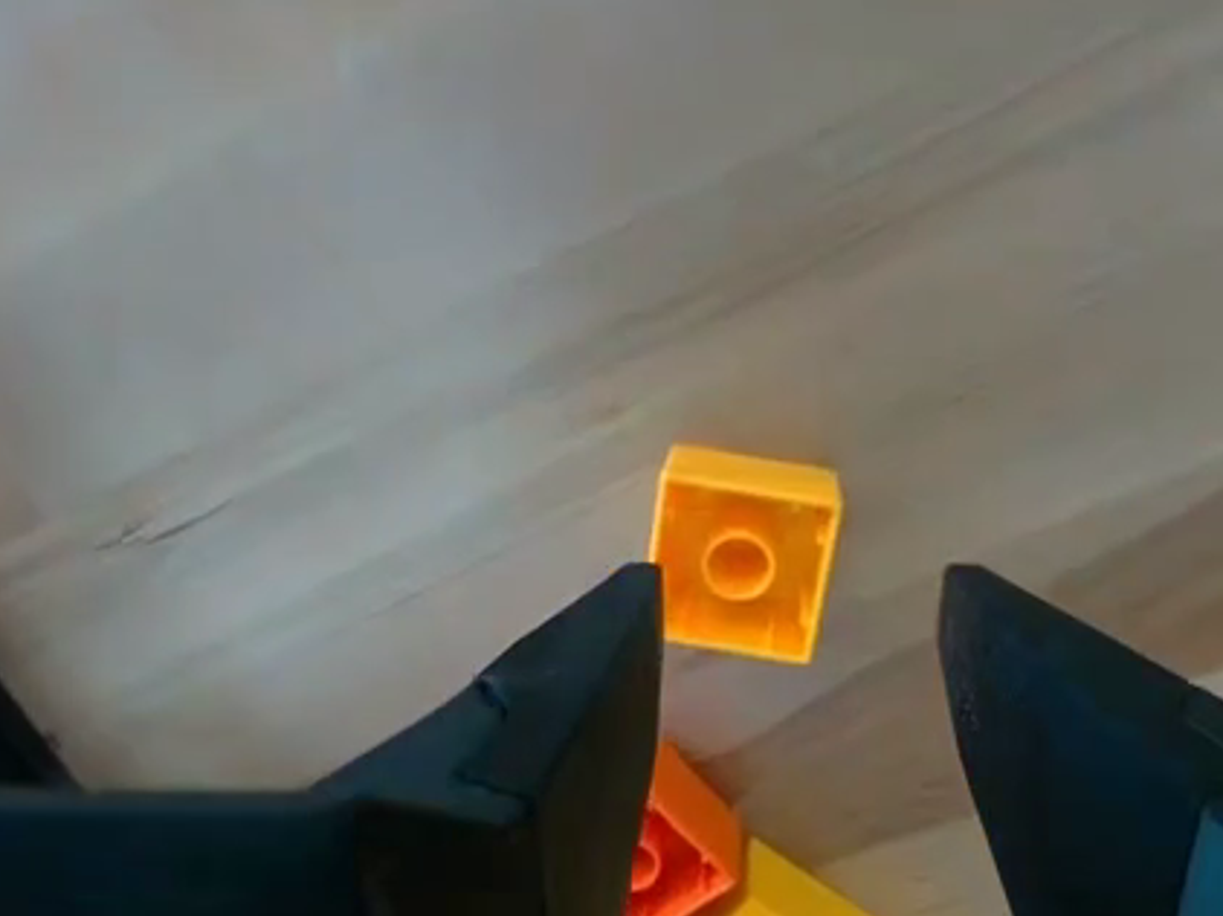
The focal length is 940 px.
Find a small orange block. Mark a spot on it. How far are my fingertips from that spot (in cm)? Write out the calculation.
Where the fingertips would meet: at (817, 614), depth: about 11.0 cm
Small orange block: at (746, 514), depth: about 16.9 cm
Forward = object depth - fingertip depth = 16.9 - 11.0 = 5.9 cm
Right of the fingertips: about -0.7 cm
Down from the fingertips: about -0.7 cm
Total distance = sqrt(forward^2 + right^2 + down^2) = sqrt(5.9^2 + (-0.7)^2 + (-0.7)^2) = 6.0 cm
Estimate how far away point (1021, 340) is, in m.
0.176
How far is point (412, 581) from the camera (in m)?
0.197
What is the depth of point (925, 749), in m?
0.202
